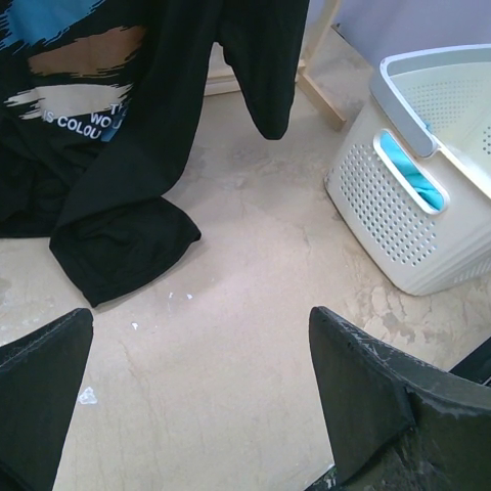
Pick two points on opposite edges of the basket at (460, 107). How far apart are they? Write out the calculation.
Actual size ~ 31.4 cm
Edge pixels: (435, 50), (435, 292)
Size in pixels = 292 - 50 = 242 px
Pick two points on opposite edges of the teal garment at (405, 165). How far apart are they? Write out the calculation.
Actual size ~ 11.0 cm
Edge pixels: (381, 137), (441, 208)
Size in pixels = sqrt((441 - 381)**2 + (208 - 137)**2) = 93 px
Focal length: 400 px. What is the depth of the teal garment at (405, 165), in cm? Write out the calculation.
Distance from the camera = focal length * actual size / size in pixels = 400 * 11.0 / 93 = 47.3 cm
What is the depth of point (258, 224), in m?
0.55
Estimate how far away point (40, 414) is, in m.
0.10
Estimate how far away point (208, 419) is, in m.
0.40
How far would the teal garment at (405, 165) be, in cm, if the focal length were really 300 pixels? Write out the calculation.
Distance from the camera = focal length * actual size / size in pixels = 300 * 11.0 / 93 = 35.5 cm
